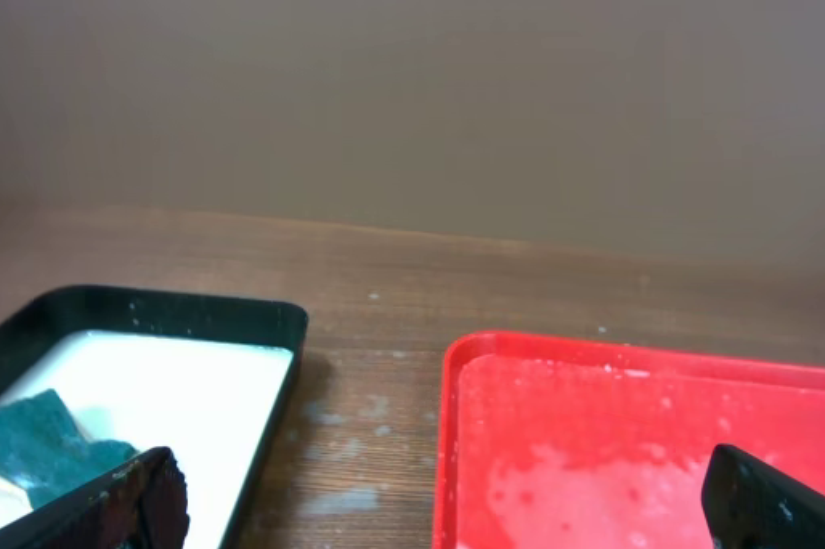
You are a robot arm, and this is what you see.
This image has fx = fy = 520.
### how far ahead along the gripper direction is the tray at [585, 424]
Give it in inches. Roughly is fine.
Still 8 in.

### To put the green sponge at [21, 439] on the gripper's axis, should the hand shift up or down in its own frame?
In the gripper frame, pointing straight at the green sponge at [21, 439] requires the gripper to move down.

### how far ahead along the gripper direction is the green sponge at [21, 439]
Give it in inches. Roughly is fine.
Still 5 in.

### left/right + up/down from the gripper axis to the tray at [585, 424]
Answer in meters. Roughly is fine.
The alignment correction needed for the tray at [585, 424] in the gripper's frame is 0.10 m to the right and 0.17 m down.

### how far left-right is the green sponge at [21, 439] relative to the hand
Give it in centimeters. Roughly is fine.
For the green sponge at [21, 439]: 21 cm to the left.

